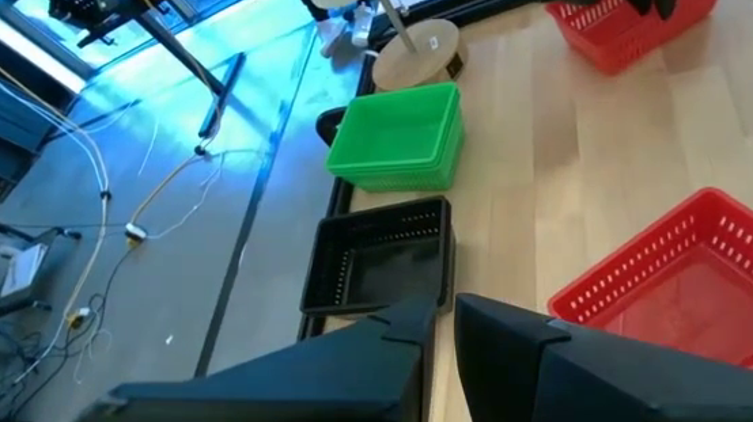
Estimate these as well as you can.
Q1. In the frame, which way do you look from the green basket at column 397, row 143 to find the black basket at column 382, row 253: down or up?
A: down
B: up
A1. A: down

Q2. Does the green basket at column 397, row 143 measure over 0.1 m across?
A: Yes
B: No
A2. A: Yes

